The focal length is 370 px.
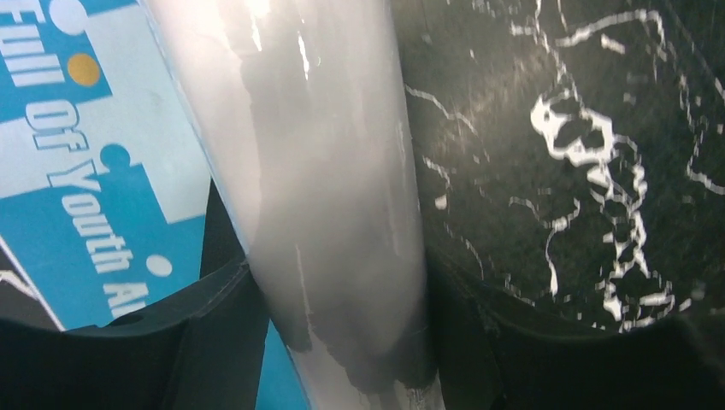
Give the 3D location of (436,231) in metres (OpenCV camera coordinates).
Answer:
(0.038, 0.011, 0.176)

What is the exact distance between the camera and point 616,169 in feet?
0.536

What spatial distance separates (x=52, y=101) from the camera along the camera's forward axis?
142 mm

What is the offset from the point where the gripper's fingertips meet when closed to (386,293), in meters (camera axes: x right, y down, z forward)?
(0.011, 0.006, -0.047)

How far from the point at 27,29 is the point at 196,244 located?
10.0 centimetres

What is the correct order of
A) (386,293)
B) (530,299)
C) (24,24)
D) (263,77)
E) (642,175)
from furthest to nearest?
1. (530,299)
2. (642,175)
3. (24,24)
4. (386,293)
5. (263,77)

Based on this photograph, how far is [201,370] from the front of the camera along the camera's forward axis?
0.077 metres

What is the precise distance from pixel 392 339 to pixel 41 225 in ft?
0.518

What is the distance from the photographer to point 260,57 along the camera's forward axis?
0.074m

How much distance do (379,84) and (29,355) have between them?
0.238 ft

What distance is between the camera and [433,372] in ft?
0.417

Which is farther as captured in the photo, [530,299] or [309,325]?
[530,299]

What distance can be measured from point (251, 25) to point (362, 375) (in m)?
0.099

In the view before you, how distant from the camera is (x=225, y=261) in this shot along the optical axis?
0.552ft

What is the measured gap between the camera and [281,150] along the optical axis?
83 millimetres

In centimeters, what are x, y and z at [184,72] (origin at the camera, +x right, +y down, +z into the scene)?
(-3.7, -3.0, 8.0)

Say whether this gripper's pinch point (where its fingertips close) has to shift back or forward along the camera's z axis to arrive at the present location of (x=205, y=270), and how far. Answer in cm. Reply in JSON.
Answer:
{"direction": "forward", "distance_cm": 2.0}

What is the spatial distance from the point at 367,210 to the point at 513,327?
0.136ft

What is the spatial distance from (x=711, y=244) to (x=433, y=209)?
0.448ft

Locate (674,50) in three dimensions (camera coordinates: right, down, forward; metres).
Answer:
(0.126, -0.062, 0.144)

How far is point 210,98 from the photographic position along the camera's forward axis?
0.080m

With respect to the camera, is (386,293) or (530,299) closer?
(386,293)

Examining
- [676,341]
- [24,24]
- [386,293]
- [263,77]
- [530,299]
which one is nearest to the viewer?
[676,341]

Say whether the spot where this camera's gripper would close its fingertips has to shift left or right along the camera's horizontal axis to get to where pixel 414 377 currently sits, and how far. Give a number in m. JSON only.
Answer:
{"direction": "right", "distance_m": 0.021}

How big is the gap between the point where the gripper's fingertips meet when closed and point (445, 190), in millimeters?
54

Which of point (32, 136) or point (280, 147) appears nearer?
point (280, 147)

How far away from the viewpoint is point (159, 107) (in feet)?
0.474
